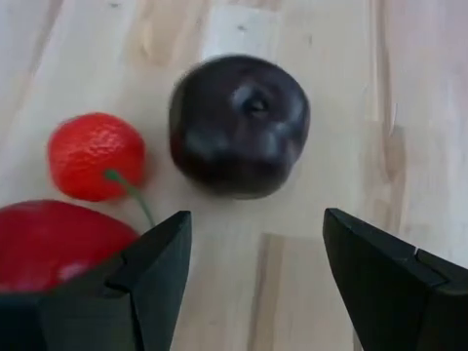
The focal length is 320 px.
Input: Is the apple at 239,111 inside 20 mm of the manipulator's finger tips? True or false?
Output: False
